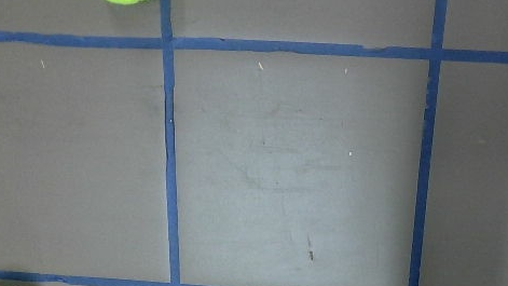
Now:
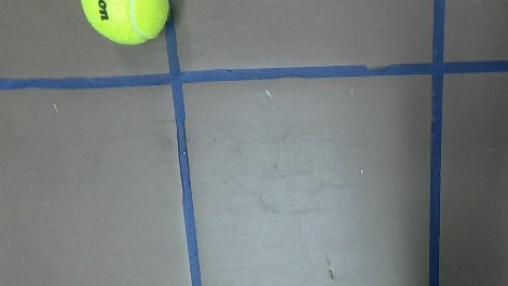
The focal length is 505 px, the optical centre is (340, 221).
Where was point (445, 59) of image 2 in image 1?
[445, 46]
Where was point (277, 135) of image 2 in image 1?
[267, 110]
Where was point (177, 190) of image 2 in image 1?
[161, 158]
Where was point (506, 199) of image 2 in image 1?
[494, 193]
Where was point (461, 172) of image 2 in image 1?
[450, 162]
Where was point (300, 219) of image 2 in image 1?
[284, 197]
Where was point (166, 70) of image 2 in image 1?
[158, 34]
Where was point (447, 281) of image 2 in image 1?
[427, 272]
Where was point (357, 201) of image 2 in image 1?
[343, 183]
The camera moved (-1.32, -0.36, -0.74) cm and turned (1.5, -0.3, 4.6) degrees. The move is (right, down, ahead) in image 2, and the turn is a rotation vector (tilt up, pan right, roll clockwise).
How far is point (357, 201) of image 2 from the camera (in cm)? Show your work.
In image 1: (343, 183)
Lens distortion: small
Corrected for the turn = (343, 183) rotated by (-1.5, 0.3, -4.6) degrees = (343, 196)
Shift in x = 343 - 357 = -14 px
Pixels from centre = 343 - 340 = 3 px
Depth = (focal length * move right - pixels from centre * move ahead) / shift = (505 * (-1.32) - 3 * (-0.74)) / (-14) = (-666.6 - (-2.22)) / (-14) = -664.38 / (-14) = 47.5 cm
